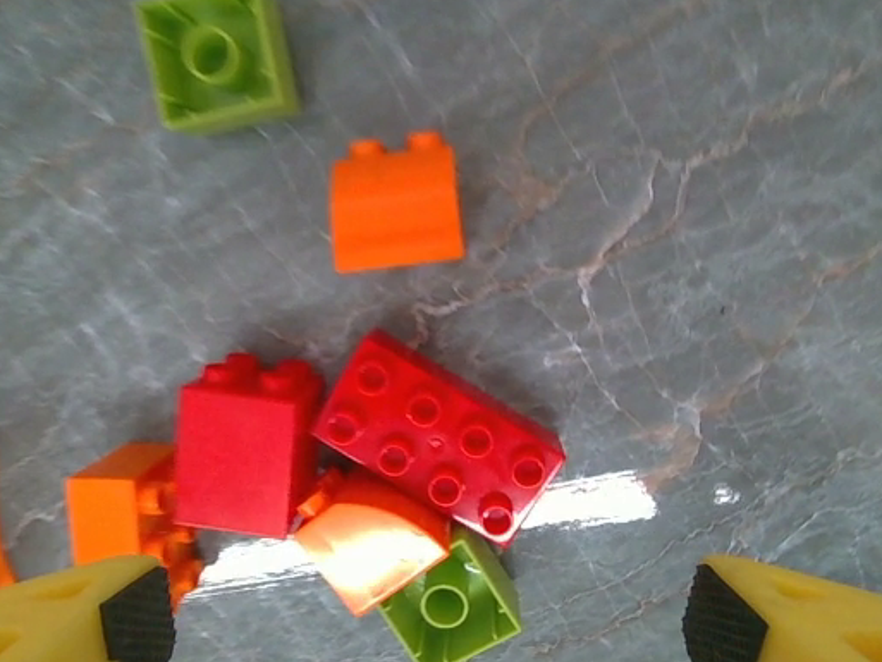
Prompt: Switching this landscape shot to portrait by rotating it 90 degrees to the left, is the red lego @ [248, 449] below or above the glossy studded red brick @ [404, 416]?
Response: Below

Prompt: If this photo were printed on clear film and viewed from the back, would the red lego @ [248, 449] be on the right or left of the orange sloped lego @ [392, 200]?
Response: Right

Prompt: If the picture were flipped upside down, would the glossy studded red brick @ [404, 416] be below the orange sloped lego @ [392, 200]?
Response: No

